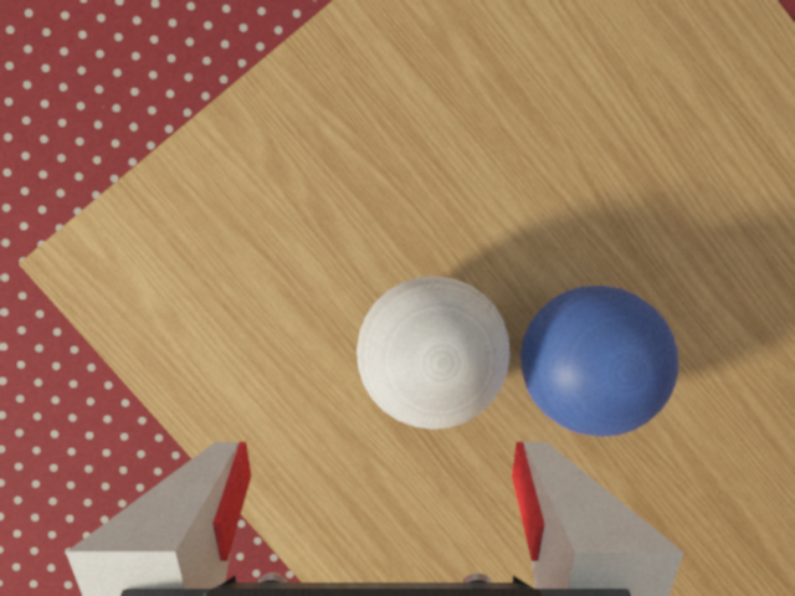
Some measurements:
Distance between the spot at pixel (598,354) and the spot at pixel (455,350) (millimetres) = 57
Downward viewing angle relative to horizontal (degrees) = 86
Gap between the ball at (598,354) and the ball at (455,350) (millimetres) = 7
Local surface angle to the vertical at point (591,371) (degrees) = 67
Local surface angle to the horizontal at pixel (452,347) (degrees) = 12
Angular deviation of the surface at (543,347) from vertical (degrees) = 26
